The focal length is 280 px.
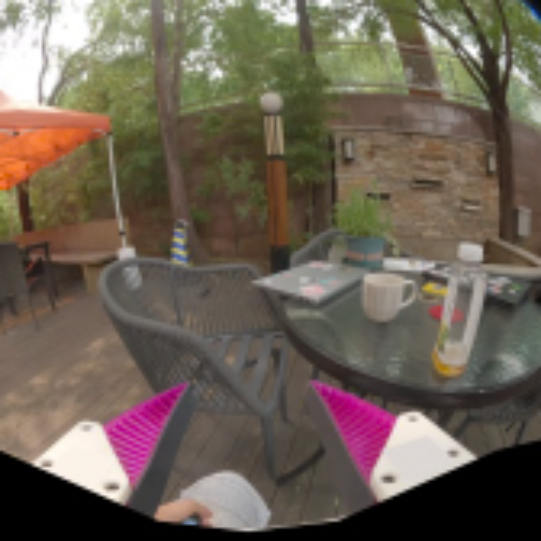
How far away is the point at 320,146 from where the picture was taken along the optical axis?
115.04 inches

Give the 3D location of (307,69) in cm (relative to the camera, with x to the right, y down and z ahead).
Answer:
(47.0, -229.9, 258.4)

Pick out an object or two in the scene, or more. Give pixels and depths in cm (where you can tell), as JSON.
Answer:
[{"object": "clear bottle", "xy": [458, 310]}, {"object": "stone wall", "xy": [436, 159], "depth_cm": 280.5}, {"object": "round glass table", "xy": [500, 362]}, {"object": "orange umbrella", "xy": [1, 149]}, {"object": "white mug", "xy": [388, 294], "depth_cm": 52.4}, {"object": "grey wicker chair", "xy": [194, 320]}]

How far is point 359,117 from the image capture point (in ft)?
9.46

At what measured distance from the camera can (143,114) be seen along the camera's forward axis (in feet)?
9.30

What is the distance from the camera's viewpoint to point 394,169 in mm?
2981

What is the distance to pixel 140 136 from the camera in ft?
9.72

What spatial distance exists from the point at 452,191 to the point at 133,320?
11.936ft

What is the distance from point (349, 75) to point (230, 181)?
2020mm

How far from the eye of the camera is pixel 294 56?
253.6 centimetres

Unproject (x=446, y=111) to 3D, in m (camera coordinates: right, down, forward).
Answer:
(2.269, -2.007, 2.559)

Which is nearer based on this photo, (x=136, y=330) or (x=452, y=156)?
(x=136, y=330)

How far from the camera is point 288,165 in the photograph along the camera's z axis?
2912 millimetres

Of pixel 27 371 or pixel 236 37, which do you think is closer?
pixel 27 371

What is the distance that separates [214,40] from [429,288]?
3.76 metres

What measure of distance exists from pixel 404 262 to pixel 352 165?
2502 mm

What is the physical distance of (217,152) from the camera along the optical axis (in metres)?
3.16

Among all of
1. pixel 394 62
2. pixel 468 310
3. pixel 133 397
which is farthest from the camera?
pixel 394 62
